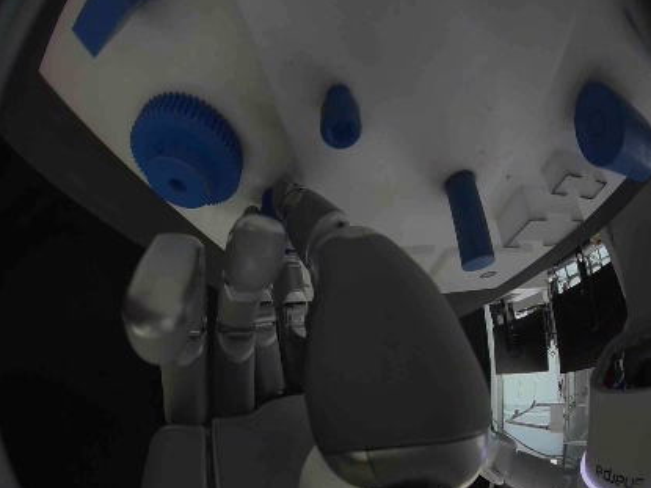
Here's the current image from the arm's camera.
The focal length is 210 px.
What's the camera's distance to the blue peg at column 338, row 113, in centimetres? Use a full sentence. The camera is separated from the blue peg at column 338, row 113 by 6 centimetres.
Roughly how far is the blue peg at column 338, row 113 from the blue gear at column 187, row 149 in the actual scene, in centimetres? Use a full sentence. A straight line from the blue peg at column 338, row 113 to the blue gear at column 187, row 149 would be 7 centimetres long.
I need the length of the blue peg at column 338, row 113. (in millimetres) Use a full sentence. The real-world length of the blue peg at column 338, row 113 comes to approximately 18 millimetres.
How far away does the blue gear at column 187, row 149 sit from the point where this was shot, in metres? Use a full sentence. The distance between the lens and the blue gear at column 187, row 149 is 0.08 metres.
